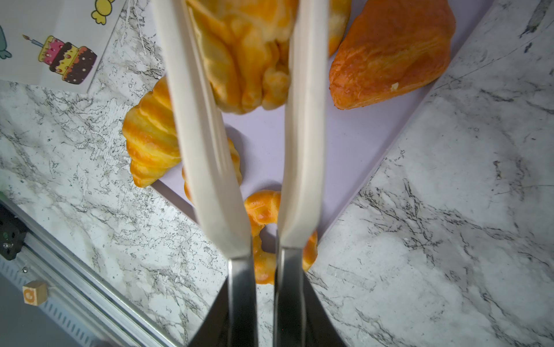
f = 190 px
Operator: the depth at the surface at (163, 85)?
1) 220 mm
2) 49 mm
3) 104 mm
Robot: 1
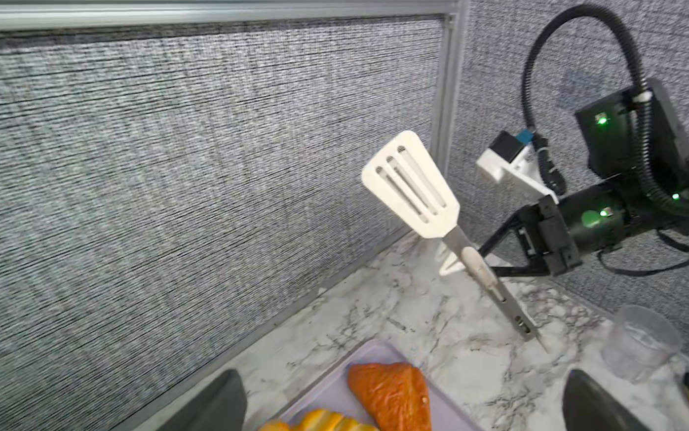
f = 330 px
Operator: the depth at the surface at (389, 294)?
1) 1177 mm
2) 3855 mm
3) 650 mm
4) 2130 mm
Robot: 3
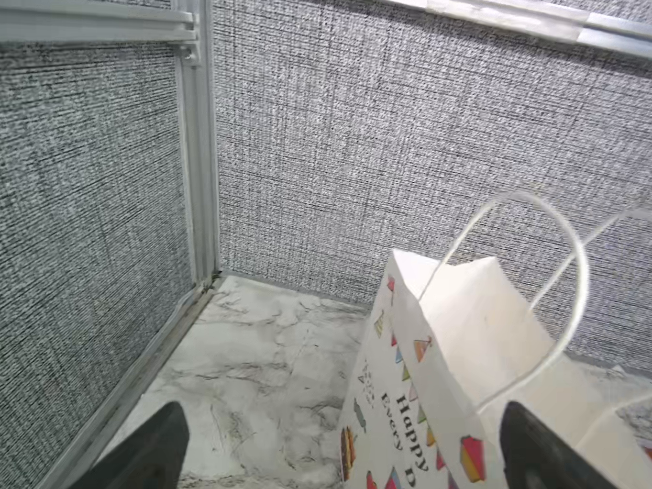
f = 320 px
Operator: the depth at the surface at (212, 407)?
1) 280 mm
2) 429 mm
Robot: 2
